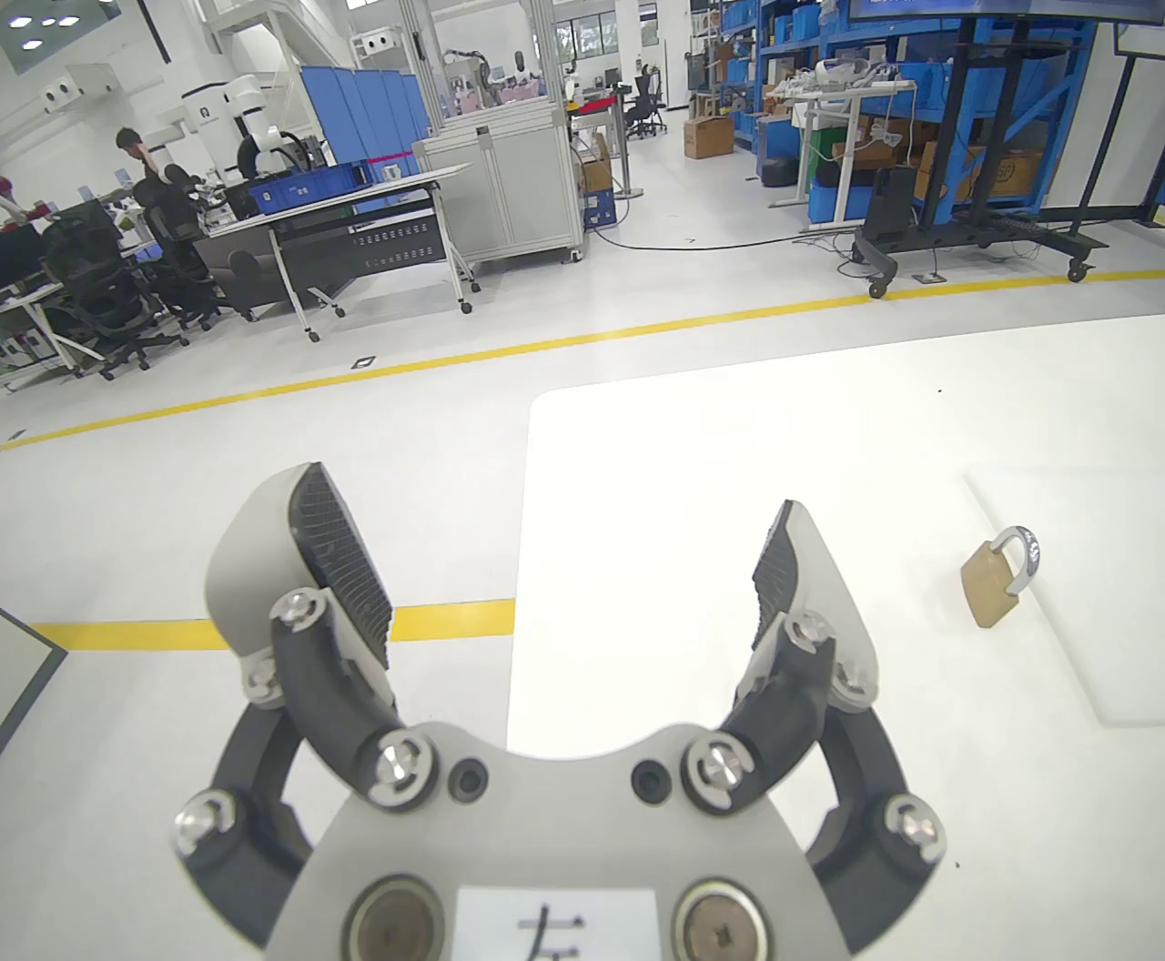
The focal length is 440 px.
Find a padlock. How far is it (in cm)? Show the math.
Position in the image: (996, 584)
Edges: (969, 607), (1035, 535)
Apparent span = √((1035 - 969)² + (607 - 535)²) = 98 px
Real span ≈ 5.9 cm
Depth = focal length · real span / apparent span = 440 · 5.9 / 98 = 26.5 cm
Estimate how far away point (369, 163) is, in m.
2.46
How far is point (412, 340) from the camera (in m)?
2.44
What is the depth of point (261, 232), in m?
2.62
